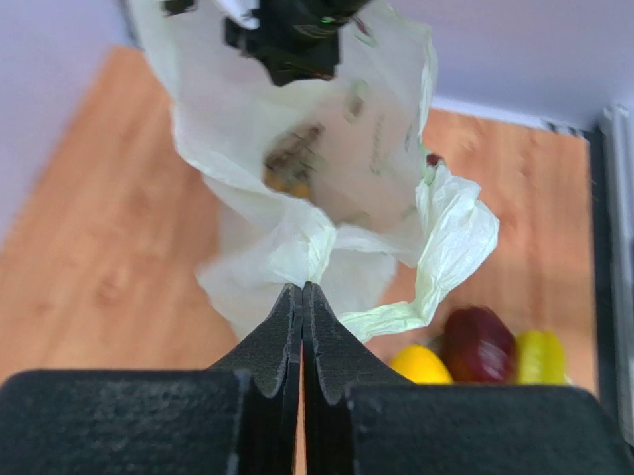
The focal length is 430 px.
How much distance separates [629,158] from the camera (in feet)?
1.970

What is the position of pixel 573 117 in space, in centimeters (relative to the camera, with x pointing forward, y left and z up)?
(66.4, -39.1, 18.4)

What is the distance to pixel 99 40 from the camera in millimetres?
605

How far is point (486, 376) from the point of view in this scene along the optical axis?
1.316ft

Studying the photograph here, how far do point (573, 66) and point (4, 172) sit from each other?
0.748m

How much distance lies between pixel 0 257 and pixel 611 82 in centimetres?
83.3

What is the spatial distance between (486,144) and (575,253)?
181mm

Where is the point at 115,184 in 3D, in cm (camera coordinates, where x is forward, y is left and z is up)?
(54.4, 25.9, 6.8)

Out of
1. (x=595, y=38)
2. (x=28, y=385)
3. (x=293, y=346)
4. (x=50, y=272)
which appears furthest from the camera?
(x=595, y=38)

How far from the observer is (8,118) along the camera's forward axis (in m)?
0.481

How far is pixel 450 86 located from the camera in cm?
67.1

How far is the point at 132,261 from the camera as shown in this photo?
503 mm

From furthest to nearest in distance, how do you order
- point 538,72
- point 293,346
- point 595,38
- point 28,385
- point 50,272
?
point 538,72 → point 595,38 → point 50,272 → point 293,346 → point 28,385

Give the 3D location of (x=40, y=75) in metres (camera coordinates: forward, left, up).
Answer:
(0.515, 0.339, 0.199)

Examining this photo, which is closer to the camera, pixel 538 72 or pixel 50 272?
pixel 50 272

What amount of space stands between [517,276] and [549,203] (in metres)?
0.118

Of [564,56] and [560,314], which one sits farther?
[564,56]

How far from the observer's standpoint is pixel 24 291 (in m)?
0.481

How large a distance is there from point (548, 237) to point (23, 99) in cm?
65.8

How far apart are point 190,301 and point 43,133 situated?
297 mm

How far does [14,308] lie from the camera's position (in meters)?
0.472

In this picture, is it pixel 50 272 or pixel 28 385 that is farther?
pixel 50 272

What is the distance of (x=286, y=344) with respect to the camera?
0.094 metres
